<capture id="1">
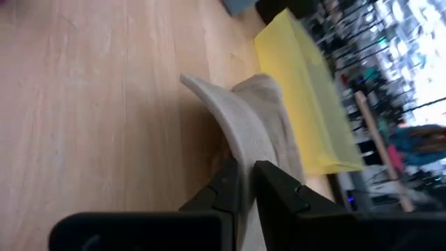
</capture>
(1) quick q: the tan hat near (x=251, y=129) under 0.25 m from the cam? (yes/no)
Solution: yes
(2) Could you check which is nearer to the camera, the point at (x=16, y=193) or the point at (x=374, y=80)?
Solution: the point at (x=16, y=193)
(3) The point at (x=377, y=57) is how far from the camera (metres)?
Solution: 3.42 m
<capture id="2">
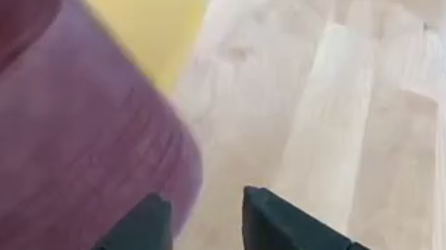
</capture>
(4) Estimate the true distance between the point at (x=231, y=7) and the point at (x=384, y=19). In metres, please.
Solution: 0.14 m
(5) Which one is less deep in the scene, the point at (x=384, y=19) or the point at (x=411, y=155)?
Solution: the point at (x=411, y=155)
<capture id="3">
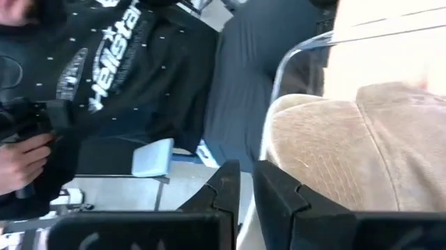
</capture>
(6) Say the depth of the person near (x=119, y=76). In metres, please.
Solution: 0.66 m
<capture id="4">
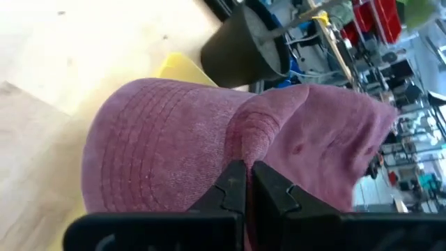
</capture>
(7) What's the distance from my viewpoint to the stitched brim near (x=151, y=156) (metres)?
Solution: 0.12 m
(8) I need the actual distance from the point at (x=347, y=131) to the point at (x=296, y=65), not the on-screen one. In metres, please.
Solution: 3.13 m
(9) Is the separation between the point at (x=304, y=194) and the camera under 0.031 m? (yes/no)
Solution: no
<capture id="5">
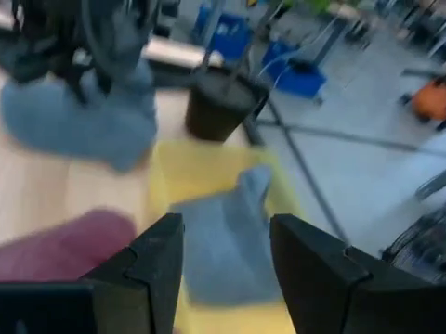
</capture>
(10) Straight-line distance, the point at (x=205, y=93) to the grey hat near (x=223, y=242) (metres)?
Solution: 0.22 m
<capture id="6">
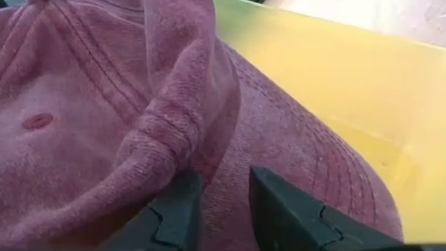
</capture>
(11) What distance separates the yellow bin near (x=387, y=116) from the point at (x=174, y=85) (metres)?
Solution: 0.12 m
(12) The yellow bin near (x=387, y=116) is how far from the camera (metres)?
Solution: 0.17 m
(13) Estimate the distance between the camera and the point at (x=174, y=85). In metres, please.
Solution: 0.11 m
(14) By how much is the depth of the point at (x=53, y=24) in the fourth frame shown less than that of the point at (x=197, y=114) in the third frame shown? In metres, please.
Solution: 0.52 m
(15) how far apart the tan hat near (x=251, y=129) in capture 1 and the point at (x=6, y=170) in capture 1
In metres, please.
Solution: 0.12 m
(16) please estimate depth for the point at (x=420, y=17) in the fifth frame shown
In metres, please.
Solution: 5.40 m
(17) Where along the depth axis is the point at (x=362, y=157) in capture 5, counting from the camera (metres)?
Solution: 2.53 m
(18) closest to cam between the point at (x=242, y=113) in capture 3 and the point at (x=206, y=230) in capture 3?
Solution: the point at (x=206, y=230) in capture 3
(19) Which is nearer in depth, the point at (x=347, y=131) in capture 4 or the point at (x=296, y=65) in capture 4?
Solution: the point at (x=347, y=131) in capture 4
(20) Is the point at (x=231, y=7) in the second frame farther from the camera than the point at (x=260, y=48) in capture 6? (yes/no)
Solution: yes
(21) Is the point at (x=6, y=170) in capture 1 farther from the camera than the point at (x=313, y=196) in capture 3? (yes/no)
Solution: yes
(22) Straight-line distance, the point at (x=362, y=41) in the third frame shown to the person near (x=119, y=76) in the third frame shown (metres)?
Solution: 0.63 m
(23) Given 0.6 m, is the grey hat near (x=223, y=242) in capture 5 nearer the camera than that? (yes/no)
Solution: yes
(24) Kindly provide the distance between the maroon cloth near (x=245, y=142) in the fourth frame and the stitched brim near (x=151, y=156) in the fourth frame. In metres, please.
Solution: 0.05 m
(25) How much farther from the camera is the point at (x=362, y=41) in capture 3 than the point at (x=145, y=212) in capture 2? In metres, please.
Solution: 0.15 m
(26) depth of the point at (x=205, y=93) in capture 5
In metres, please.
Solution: 0.44 m
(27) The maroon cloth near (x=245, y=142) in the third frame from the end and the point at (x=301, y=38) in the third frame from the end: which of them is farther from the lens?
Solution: the point at (x=301, y=38) in the third frame from the end
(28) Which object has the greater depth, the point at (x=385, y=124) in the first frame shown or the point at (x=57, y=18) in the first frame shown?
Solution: the point at (x=385, y=124) in the first frame shown
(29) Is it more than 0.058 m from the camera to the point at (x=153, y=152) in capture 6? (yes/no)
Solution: yes
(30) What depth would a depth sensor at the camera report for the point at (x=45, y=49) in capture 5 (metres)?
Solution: 0.29 m
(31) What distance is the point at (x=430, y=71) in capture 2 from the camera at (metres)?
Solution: 0.38 m
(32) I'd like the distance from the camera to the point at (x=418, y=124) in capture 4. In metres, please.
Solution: 4.26 m
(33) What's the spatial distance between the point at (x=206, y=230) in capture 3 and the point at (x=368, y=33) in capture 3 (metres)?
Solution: 0.28 m
